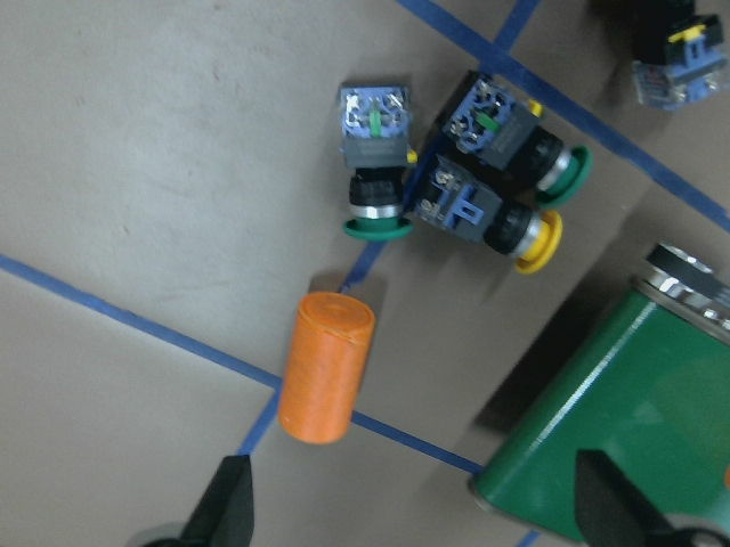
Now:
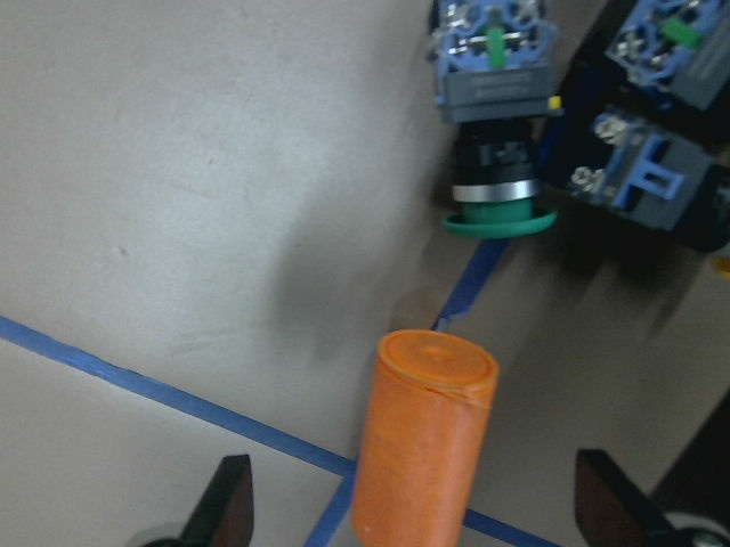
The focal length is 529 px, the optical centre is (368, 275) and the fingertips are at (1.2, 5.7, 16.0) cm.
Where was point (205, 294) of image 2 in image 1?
[183, 261]
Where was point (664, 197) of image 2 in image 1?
[472, 222]
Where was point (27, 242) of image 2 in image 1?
[57, 219]
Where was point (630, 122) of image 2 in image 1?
[453, 176]
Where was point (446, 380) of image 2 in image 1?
[338, 326]
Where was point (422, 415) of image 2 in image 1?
[322, 347]
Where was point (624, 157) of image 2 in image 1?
[450, 197]
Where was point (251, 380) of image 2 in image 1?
[213, 321]
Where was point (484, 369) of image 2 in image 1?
[365, 320]
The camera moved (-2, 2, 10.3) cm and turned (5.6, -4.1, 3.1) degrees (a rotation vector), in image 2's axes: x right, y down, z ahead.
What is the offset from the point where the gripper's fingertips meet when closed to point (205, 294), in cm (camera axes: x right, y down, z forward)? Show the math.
In image 1: (183, 261)
Lens distortion: small
With the camera's turn undone = (183, 261) rotated by (-5.6, 4.1, -3.1) degrees = (225, 321)
Parallax in y = 321 − 294 = 27 px
Pixels from centre = 321 − 275 = 46 px
Depth = (focal length × move down − pixels from centre × move ahead) / parallax = (529 × 2 − 46 × 10.3) / 27 = (1058 − 473.8) / 27 = 584.2 / 27 = 21.6 cm
Right of the camera = (x − centre x) × depth / focal length = (205 − 368) × 21.6 / 529 = -6.7 cm
Down from the camera = (y − centre y) × depth / focal length = (294 − 275) × 21.6 / 529 = 0.8 cm
Offset = (right, down, depth) − fingertips = (-6.7, 0.8, 21.6) − (1.2, 5.7, 16.0) = (-7.9, -4.9, 5.6) cm
Is that point where the fingertips would close? no
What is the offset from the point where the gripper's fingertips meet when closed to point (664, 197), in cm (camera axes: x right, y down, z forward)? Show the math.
In image 1: (472, 222)
Lens distortion: small
With the camera's turn undone = (472, 222) rotated by (-5.6, 4.1, -3.1) degrees = (510, 267)
Parallax in x = 510 − 664 = -154 px
Pixels from centre = 510 − 368 = 142 px
Depth = (focal length × move right − pixels from centre × move ahead) / parallax = (529 × (-2) − 142 × 10.3) / (-154) = (-1058 − 1462.6) / (-154) = -2520.6 / (-154) = 16.4 cm
Right of the camera = (x − centre x) × depth / focal length = (664 − 368) × 16.4 / 529 = 9.2 cm
Down from the camera = (y − centre y) × depth / focal length = (197 − 275) × 16.4 / 529 = -2.4 cm
Offset = (right, down, depth) − fingertips = (9.2, -2.4, 16.4) − (1.2, 5.7, 16.0) = (8.0, -8.1, 0.4) cm
Is that point where the fingertips would close? no
